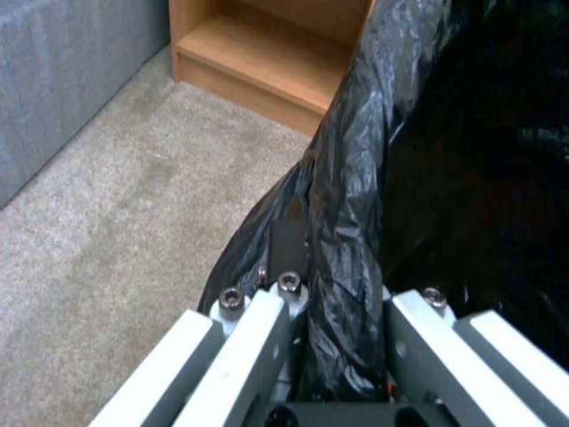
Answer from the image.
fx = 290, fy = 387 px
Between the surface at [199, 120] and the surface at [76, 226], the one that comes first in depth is the surface at [76, 226].
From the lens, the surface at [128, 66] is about 60 cm away.
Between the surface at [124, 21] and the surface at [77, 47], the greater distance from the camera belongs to the surface at [124, 21].
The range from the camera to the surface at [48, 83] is 42 cm.
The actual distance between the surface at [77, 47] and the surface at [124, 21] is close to 12 cm.
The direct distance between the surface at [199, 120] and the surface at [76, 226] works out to 27 cm.
